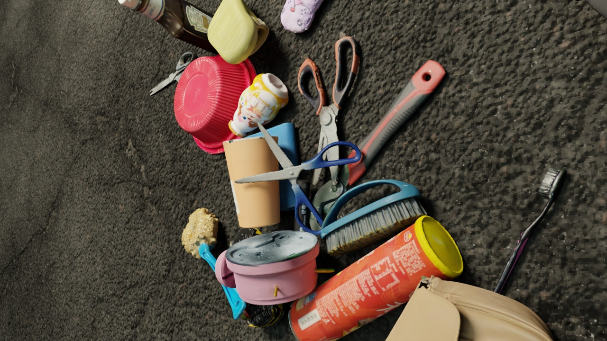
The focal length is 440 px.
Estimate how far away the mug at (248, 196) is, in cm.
61.3
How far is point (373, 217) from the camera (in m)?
0.507
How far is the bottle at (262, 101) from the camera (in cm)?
68.7
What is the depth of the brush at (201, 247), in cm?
68.1
